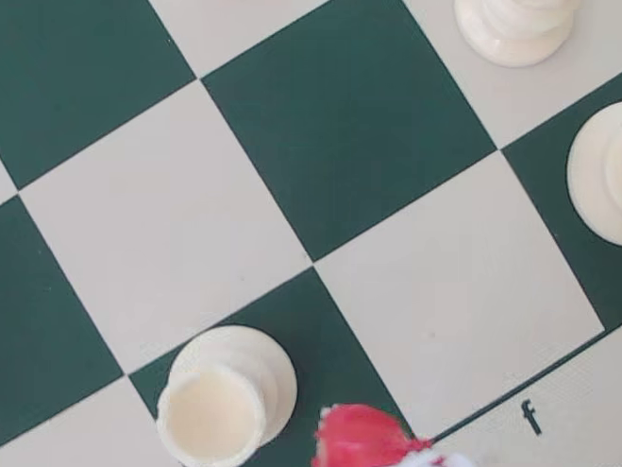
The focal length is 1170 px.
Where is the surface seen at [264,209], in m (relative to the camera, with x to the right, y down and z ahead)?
(-0.008, -0.004, 0.200)

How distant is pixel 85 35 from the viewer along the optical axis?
0.20m

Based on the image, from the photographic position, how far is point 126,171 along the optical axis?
200 millimetres

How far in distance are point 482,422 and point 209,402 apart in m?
0.06

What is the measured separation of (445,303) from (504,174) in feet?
0.08

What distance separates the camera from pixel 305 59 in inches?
7.86

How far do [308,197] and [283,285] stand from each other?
1.6 cm

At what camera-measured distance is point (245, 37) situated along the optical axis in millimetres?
200

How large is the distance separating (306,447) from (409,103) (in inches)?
2.44

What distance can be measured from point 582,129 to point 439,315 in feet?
0.13

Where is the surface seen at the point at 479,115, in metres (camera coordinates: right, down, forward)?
(0.029, -0.020, 0.199)

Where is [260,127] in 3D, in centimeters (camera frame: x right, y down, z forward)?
(-0.9, -1.8, 20.0)

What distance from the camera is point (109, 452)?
0.20 m

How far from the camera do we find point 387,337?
200 mm

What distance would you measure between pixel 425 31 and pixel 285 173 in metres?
0.04

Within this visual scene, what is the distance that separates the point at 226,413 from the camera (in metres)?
0.17

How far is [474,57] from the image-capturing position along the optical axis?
0.20 metres

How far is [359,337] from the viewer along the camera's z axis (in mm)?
200
